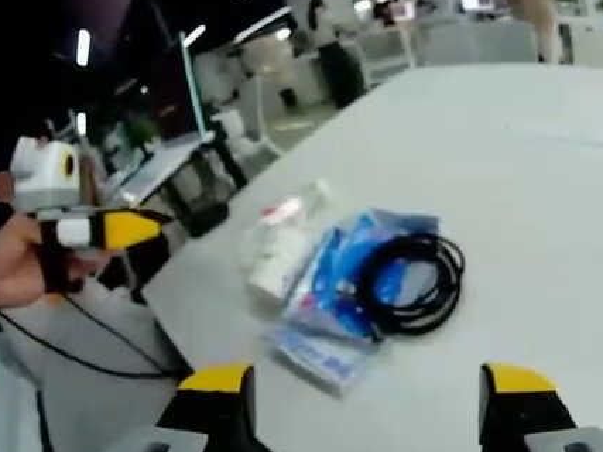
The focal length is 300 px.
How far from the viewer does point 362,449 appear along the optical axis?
18.2 centimetres

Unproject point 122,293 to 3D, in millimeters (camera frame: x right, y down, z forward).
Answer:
(-648, 225, 912)

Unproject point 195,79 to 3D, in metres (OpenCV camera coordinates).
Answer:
(-0.240, -0.310, 0.567)

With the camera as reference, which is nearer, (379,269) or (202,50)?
(379,269)

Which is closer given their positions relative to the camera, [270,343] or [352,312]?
[352,312]

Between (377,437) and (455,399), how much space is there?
0.222ft

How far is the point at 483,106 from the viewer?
0.53 metres

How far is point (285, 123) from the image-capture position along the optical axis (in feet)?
13.50

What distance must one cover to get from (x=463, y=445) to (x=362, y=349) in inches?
4.84

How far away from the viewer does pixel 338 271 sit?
0.29 m

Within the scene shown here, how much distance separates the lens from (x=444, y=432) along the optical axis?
0.16 meters

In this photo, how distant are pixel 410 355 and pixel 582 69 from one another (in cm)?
100.7

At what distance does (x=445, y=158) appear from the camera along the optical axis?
43.2 cm

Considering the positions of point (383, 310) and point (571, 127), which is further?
point (571, 127)

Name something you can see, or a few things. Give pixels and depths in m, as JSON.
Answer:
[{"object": "packet", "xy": [341, 291], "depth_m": 0.276}]

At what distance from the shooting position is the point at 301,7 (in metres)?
3.55

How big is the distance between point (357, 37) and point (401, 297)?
2717 millimetres

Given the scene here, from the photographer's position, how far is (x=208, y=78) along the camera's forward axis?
4.43 metres
